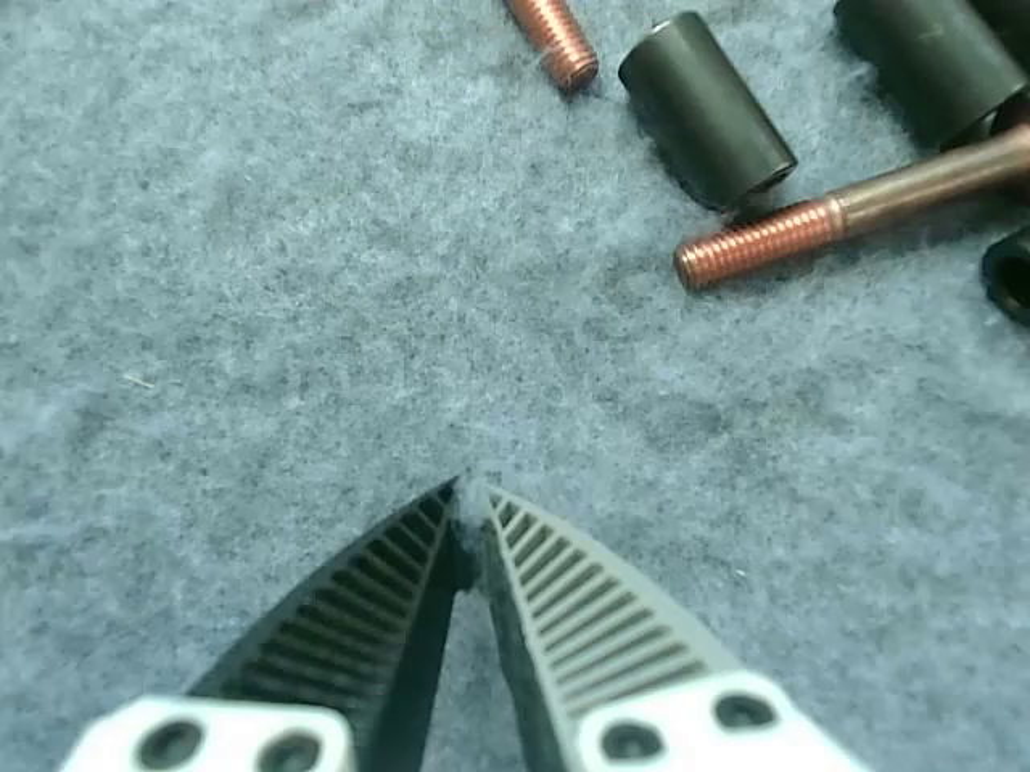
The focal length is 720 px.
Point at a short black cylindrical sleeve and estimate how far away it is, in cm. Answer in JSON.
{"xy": [708, 110], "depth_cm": 12.7}
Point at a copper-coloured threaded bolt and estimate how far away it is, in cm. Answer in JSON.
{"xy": [853, 208], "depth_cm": 13.0}
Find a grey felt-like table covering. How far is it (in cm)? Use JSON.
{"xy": [243, 259], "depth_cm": 14.3}
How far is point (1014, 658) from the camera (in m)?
0.130
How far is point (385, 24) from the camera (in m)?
0.146
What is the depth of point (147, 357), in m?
0.142
